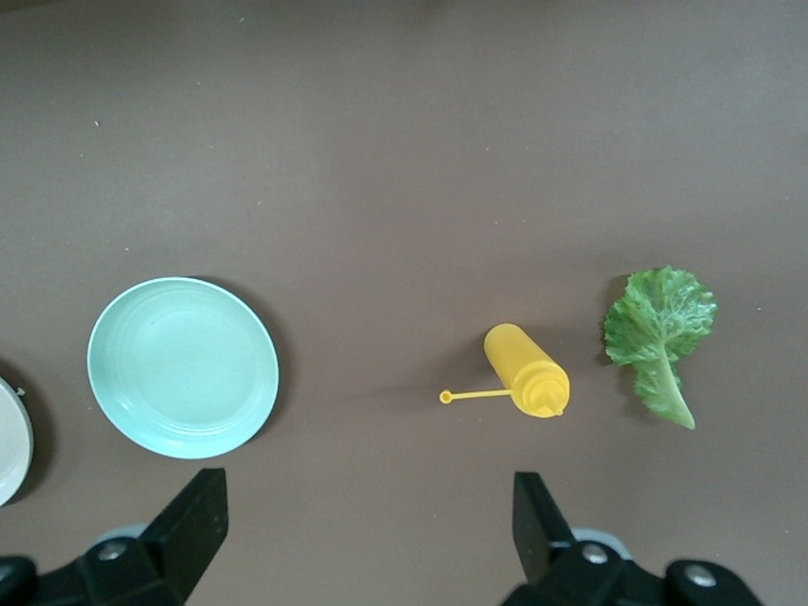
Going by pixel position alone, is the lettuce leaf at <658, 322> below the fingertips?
No
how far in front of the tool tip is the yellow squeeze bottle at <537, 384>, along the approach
21.8 cm
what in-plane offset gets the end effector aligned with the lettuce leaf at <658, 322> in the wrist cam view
Right by 27.6 cm / up by 0.2 cm
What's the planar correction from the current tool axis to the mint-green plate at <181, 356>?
Left by 23.0 cm / down by 3.8 cm
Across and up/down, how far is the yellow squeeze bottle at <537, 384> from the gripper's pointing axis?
Right by 11.5 cm / down by 2.8 cm
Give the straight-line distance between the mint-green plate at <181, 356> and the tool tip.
43.0 cm
